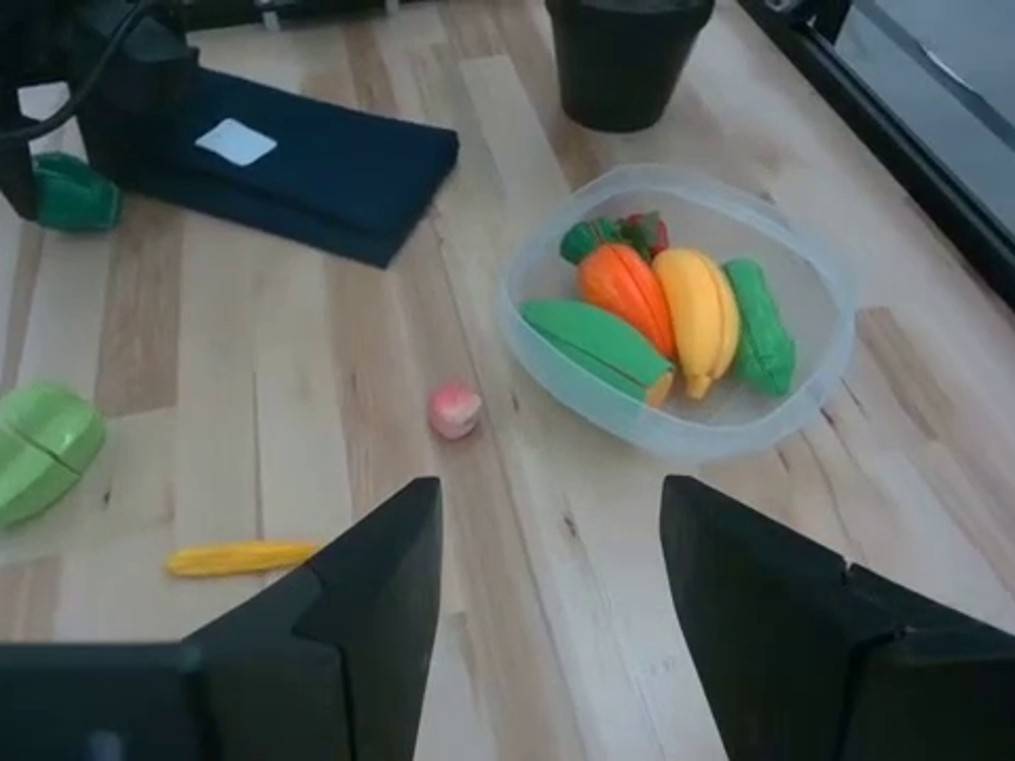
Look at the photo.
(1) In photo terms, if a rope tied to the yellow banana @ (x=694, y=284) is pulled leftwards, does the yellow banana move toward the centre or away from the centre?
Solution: toward the centre
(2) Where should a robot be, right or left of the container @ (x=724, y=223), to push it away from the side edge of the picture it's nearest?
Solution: right
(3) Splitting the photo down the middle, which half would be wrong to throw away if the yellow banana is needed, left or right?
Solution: right
